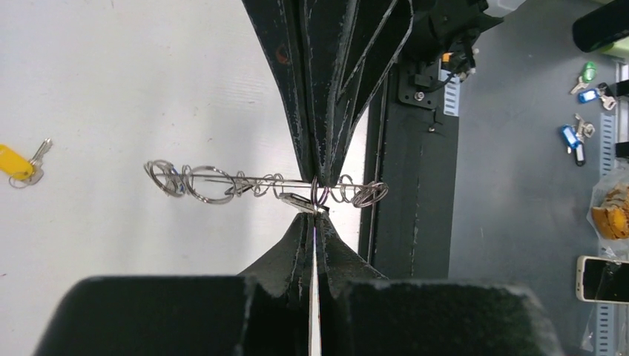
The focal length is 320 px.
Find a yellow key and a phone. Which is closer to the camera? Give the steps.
Yellow key: pixel (16, 166), depth: about 34.3 cm
Phone: pixel (601, 272), depth: about 58.0 cm
Depths: 34.3 < 58.0
Closer to the camera: yellow key
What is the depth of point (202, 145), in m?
0.405
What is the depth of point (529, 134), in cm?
56.7
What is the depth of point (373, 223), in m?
0.470
